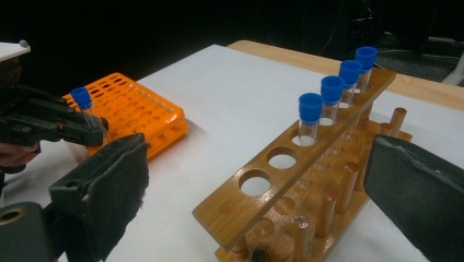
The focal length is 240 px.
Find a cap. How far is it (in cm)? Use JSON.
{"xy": [310, 100], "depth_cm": 16.7}
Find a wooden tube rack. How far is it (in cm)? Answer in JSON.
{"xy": [246, 221], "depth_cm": 14.5}
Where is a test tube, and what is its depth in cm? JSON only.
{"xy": [79, 94], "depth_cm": 24.0}
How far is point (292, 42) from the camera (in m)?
1.537
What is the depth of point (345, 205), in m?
0.201
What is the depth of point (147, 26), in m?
1.005
